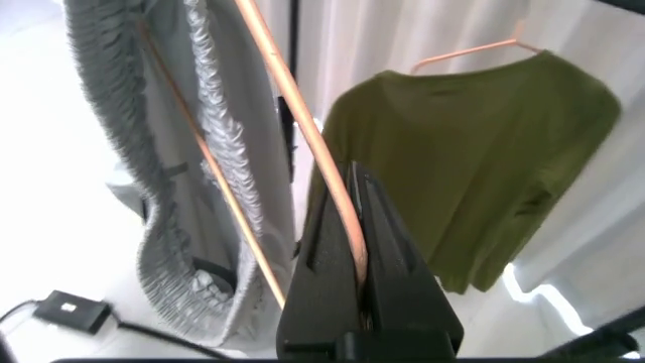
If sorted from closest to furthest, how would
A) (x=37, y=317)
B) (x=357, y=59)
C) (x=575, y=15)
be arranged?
(x=575, y=15), (x=37, y=317), (x=357, y=59)

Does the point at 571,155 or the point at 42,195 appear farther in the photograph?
the point at 42,195

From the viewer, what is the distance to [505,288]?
1.289 m

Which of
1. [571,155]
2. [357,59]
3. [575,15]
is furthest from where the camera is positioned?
[357,59]

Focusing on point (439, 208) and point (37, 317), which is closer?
point (439, 208)

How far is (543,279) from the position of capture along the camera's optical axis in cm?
121.4

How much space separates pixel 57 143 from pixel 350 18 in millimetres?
1571

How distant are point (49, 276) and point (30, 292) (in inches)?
2.75

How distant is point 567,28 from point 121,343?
1.555m

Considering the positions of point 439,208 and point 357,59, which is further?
point 357,59

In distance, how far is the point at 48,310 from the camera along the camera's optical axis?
3.379ft

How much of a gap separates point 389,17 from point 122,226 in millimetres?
1344

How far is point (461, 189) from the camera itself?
1.741ft

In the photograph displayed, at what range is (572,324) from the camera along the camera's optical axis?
121.0 cm

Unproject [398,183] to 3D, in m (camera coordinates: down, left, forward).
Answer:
(0.005, -0.124, 0.520)

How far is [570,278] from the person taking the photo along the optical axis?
1.160 m

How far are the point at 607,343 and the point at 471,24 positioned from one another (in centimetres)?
86.0

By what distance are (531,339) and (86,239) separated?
68.99 inches

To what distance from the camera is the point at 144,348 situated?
1.024m

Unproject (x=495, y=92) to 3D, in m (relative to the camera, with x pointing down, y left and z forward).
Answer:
(-0.114, -0.228, 0.423)

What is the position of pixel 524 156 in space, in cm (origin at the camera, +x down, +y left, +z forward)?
(-3.5, -31.7, 50.3)

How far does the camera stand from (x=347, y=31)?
1.332 meters

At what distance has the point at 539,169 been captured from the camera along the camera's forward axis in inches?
20.34
